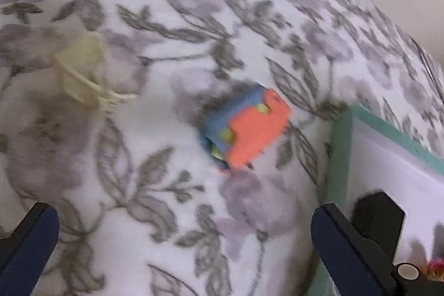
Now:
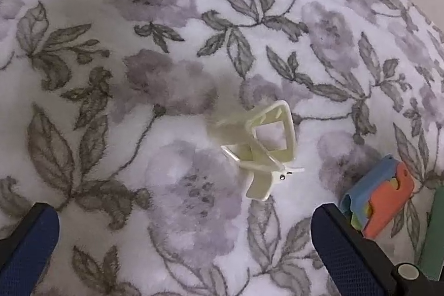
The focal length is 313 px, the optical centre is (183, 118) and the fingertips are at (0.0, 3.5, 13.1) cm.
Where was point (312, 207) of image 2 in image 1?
[166, 139]
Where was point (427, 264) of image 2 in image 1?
[333, 195]
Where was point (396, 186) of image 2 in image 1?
[266, 112]
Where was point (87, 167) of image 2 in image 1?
out of view
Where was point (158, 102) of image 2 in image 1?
[15, 63]
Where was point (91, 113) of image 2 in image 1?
out of view
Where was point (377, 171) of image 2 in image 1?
[238, 98]
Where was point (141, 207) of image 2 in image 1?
[0, 150]
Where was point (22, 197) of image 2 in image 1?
out of view
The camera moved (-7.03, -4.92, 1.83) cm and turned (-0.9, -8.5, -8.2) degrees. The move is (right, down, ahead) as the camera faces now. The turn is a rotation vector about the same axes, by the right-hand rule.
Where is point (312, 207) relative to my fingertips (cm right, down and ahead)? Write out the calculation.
Same point in image 1: (166, 139)
Lens distortion: too large to triangulate
Depth by eye ≈ 19.7 cm
Right of the camera ≈ 8.9 cm
Down from the camera ≈ 6.1 cm
Offset = (right, down, depth) − fingertips = (8.9, 6.1, 19.7) − (0.0, 3.5, 13.1) = (8.9, 2.6, 6.6) cm
Between the fingers? no
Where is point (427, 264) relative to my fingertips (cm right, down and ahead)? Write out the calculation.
Same point in image 1: (333, 195)
Lens distortion: too large to triangulate
Depth by eye ≈ 18.0 cm
Right of the camera ≈ 20.5 cm
Down from the camera ≈ 12.2 cm
Offset = (right, down, depth) − fingertips = (20.5, 12.2, 18.0) − (0.0, 3.5, 13.1) = (20.5, 8.7, 4.9) cm
Between the fingers? no
